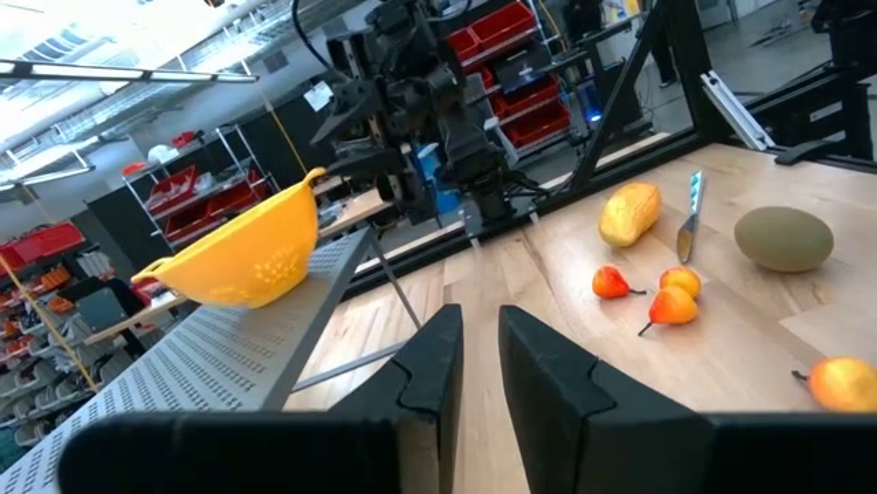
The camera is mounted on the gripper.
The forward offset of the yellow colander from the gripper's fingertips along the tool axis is 22.2 cm.
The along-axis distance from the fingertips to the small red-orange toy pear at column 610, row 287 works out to 30.4 cm.
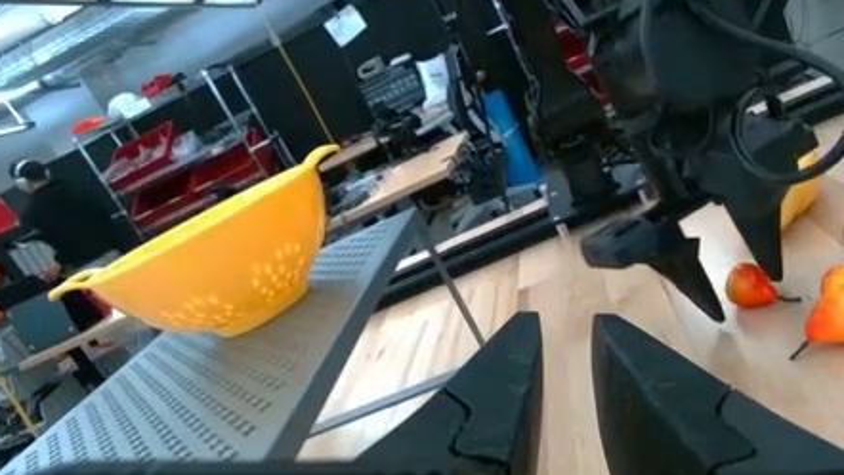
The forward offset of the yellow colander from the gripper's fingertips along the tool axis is 21.7 cm.
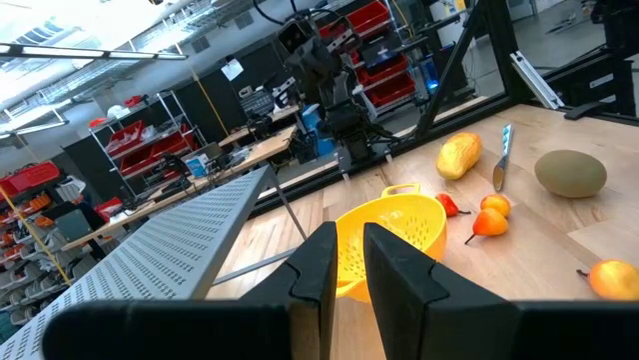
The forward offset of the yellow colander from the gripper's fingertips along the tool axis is 25.7 cm.
